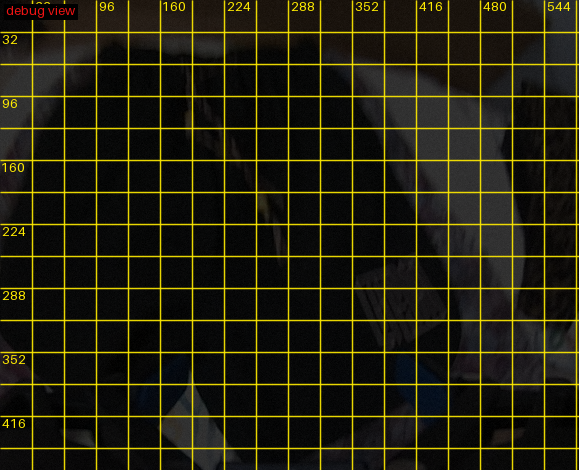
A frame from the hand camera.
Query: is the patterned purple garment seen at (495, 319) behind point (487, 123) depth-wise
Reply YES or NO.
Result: NO.
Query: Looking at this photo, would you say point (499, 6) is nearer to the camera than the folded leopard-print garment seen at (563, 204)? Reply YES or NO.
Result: YES.
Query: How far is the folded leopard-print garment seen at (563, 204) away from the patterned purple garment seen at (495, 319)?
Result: Around 6.8 inches.
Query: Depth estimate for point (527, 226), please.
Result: Around 16.2 inches.
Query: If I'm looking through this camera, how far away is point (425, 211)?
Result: Around 15.7 inches.
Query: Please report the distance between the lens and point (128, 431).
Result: Around 2.6 inches.
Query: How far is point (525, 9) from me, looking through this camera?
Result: Around 12.8 inches.
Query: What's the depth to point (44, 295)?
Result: Around 11.7 inches.
